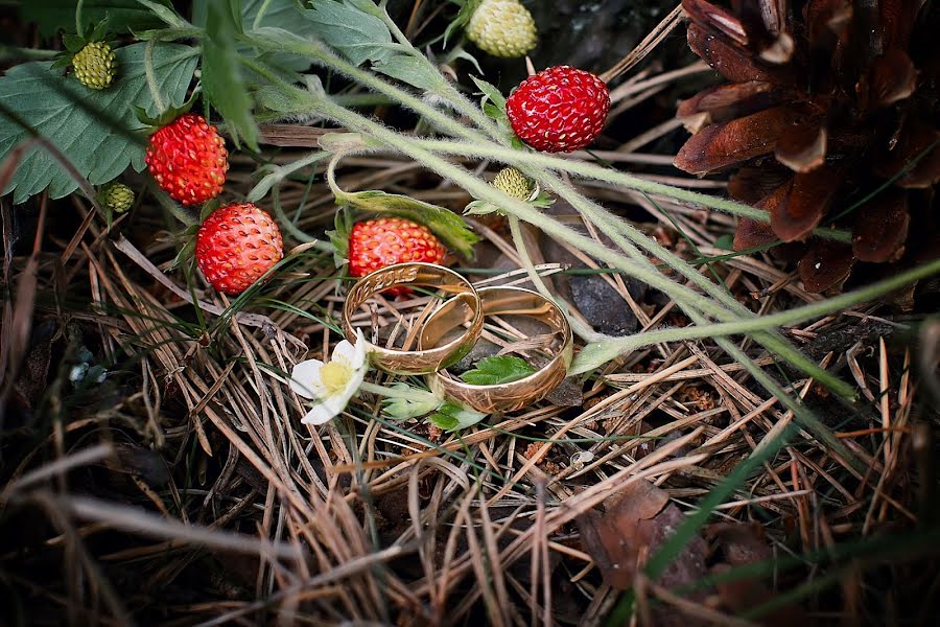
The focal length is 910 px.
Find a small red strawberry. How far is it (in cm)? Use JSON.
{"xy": [559, 109], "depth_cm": 12.4}
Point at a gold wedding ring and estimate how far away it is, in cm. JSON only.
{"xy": [511, 389], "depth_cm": 11.9}
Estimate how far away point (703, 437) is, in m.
0.126
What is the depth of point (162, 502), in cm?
11.8
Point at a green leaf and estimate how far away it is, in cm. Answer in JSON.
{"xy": [418, 214], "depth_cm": 13.7}
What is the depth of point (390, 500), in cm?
12.1
